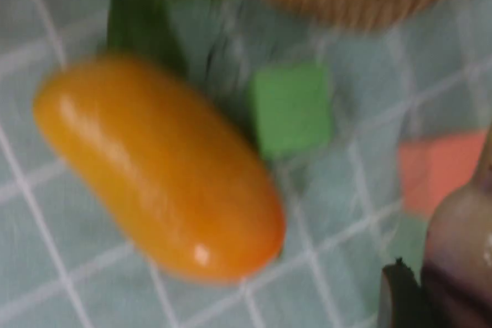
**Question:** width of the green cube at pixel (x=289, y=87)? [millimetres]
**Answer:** about 36 mm

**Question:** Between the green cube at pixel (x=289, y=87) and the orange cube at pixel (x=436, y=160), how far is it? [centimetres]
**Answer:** about 8.4 cm

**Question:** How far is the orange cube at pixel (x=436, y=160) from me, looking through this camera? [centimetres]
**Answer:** about 25.2 cm

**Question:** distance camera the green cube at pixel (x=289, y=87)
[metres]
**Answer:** about 0.230 m

